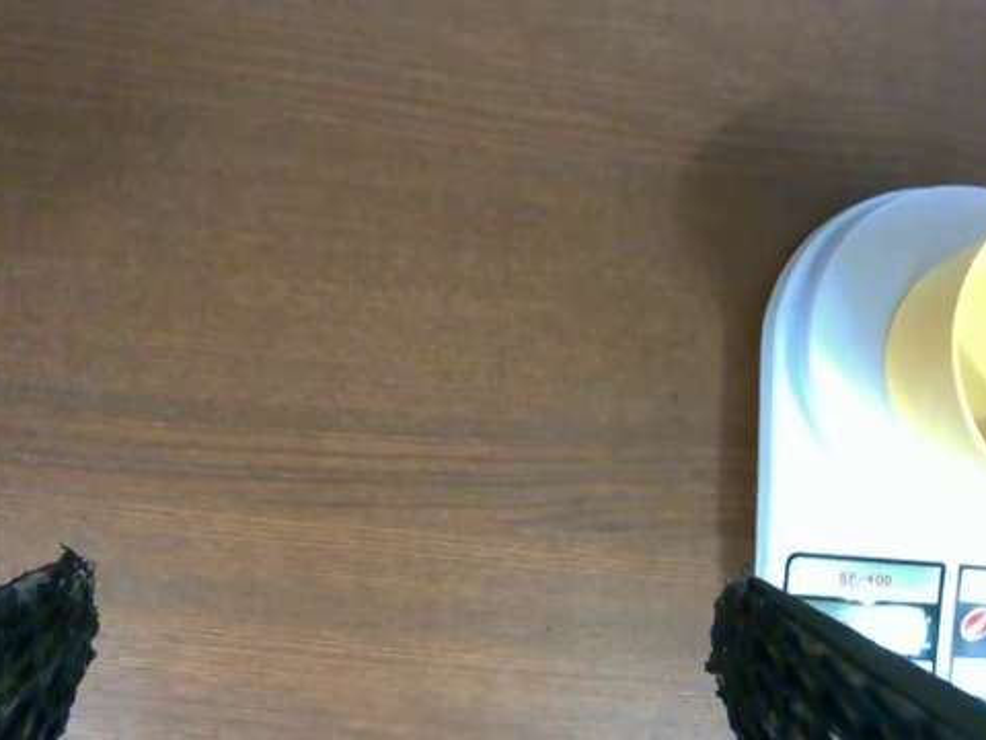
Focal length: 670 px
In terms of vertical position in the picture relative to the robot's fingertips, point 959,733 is further down.
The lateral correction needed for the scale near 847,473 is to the right.
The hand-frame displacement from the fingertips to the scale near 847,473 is 17.8 cm to the right, 8.6 cm down and 15.6 cm forward.
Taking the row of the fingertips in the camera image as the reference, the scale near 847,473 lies above it.
